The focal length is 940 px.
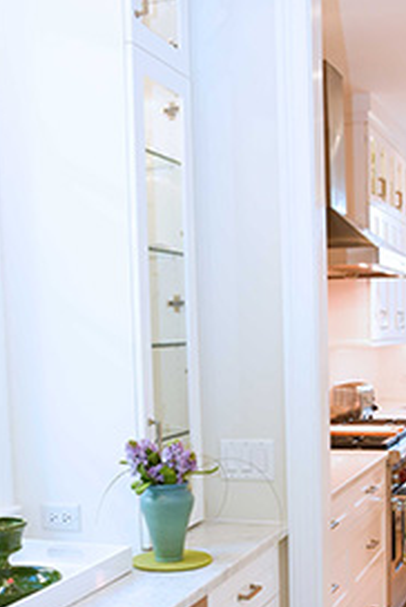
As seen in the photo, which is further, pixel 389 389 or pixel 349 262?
pixel 389 389

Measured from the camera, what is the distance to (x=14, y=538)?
2140mm

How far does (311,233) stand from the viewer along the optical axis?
106 inches

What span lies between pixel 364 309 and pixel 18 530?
3916 millimetres

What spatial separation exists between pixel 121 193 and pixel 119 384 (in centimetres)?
49

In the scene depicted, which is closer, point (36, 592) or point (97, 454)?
point (36, 592)

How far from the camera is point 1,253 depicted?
102 inches

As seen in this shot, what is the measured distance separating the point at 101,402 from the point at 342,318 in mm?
3359

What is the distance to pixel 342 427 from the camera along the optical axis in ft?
17.0

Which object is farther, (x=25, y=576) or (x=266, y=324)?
(x=266, y=324)

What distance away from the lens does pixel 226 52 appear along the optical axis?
9.24 feet

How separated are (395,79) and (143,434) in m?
3.33

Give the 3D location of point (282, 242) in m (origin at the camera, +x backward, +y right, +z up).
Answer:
(-2.71, 0.23, 0.17)

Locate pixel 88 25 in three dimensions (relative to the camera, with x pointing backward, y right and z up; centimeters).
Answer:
(-254, -29, 70)

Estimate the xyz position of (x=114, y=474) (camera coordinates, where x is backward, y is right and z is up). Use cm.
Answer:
(-248, -24, -45)

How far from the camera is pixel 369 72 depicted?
5.03 meters

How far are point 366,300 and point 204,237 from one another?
3.12m

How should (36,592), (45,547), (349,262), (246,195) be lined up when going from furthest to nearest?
(349,262), (246,195), (45,547), (36,592)

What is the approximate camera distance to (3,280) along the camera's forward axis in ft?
8.53

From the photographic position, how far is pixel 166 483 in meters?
2.28

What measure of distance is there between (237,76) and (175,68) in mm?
186

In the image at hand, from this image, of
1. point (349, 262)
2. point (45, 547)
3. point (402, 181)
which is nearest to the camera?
point (45, 547)

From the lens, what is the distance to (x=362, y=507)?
3.69 metres
